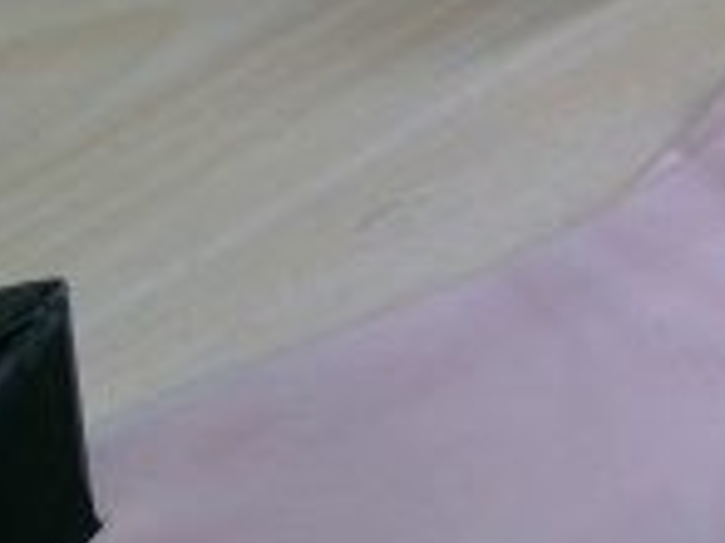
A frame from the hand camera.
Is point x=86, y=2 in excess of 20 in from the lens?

No.

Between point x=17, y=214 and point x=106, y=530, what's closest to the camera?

Point x=106, y=530.

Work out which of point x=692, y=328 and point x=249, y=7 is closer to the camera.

Point x=692, y=328.

